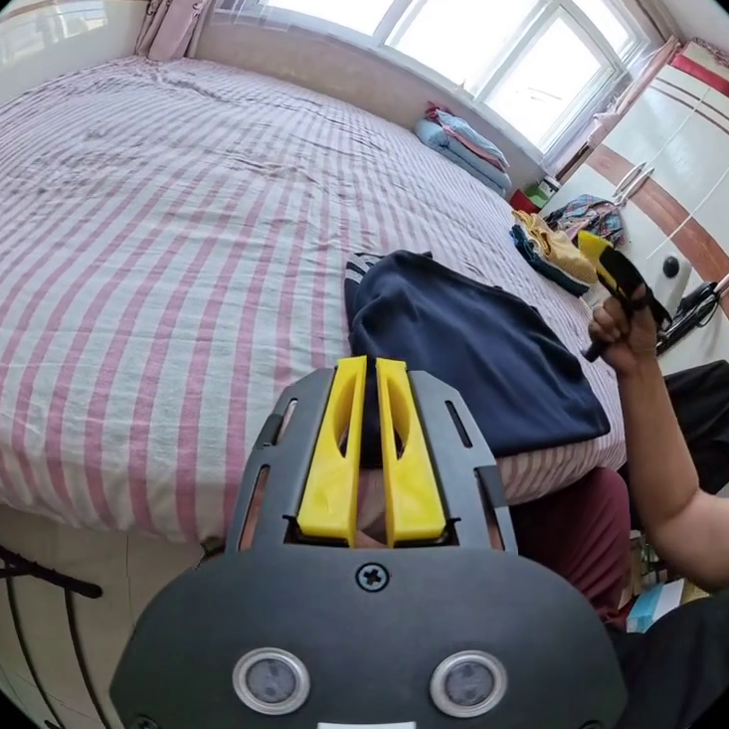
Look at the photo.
Q: Depth to the point at [128, 447], please. I need it in cm. Roughly is fine. Digits only.
A: 18
Q: Is the point at [217, 176] nearer the camera than the point at [388, 114], or is it the reverse?
A: point at [217, 176]
Q: Estimate the camera's range to the point at [475, 310]. I need it in cm. Roughly is fine. Digits only.
A: 52
Q: Tell me the distance from the camera to the point at [507, 222]. I need it in cm. Roughly is fine. Digits only.
A: 126
Q: I want to know how far the point at [177, 434] is from the camera. I need it in cm. Roughly is fine. Digits only.
A: 20
